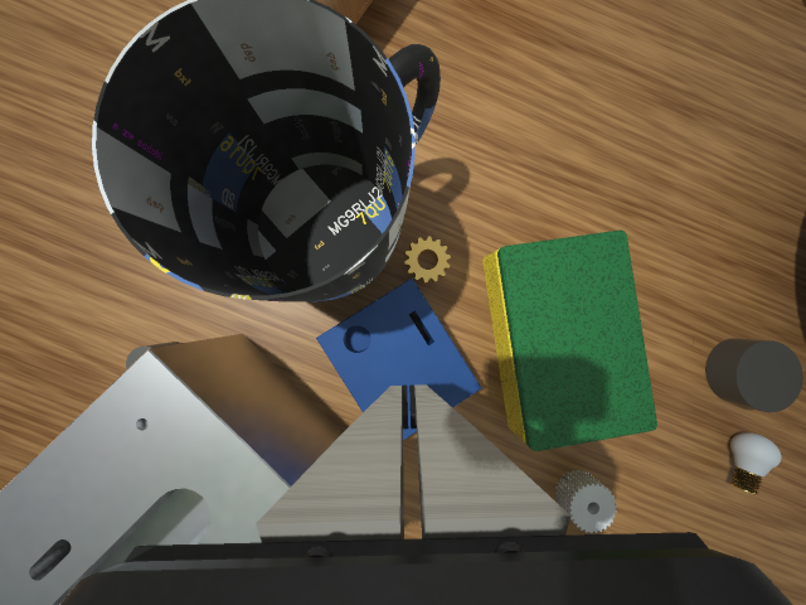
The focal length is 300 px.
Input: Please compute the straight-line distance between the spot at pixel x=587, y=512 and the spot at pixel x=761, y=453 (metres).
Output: Approx. 0.111 metres
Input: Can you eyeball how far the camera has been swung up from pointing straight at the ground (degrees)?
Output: Approx. 3 deg
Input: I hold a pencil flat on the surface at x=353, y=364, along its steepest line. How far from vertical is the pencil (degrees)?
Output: Approx. 90 deg
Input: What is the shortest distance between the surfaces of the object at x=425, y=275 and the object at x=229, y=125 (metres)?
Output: Approx. 0.008 metres
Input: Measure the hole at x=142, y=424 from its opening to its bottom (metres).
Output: Approx. 0.003 metres
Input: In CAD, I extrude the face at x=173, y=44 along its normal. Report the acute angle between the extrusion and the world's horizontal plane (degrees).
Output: Approx. 0 deg
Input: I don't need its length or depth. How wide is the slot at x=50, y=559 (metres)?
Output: Approx. 0.006 metres
